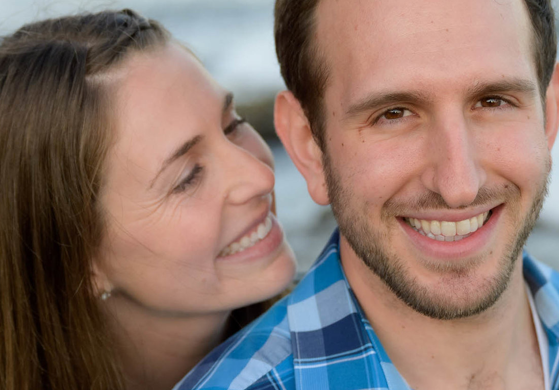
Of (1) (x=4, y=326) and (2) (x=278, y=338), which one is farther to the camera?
(1) (x=4, y=326)

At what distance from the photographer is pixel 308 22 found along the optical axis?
5.95 ft

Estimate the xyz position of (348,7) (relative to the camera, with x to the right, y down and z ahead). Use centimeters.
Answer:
(12, -32, 172)

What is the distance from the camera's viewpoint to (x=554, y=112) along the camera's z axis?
1.93m

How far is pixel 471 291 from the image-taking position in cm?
171

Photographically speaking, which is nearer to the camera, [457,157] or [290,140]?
[457,157]

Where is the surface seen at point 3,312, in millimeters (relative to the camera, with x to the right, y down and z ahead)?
(-592, 251, 2142)

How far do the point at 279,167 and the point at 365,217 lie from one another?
718 cm

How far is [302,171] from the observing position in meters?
1.95

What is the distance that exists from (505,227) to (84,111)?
0.93m

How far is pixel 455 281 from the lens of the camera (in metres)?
1.70

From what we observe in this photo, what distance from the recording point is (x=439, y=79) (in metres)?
1.62

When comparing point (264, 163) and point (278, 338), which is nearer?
point (278, 338)

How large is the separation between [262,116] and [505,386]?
7.33m

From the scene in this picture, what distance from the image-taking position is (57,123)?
6.91 ft

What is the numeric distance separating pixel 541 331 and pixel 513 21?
61cm

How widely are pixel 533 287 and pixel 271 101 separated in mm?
7780

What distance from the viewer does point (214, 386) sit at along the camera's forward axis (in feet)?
5.21

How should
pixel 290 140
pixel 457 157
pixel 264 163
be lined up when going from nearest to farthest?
pixel 457 157 → pixel 290 140 → pixel 264 163

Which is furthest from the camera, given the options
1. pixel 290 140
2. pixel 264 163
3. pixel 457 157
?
pixel 264 163

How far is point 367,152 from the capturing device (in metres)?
1.70

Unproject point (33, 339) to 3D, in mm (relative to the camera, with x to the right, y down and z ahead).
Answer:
(-527, 310, 2143)

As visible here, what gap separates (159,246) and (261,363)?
0.61 metres
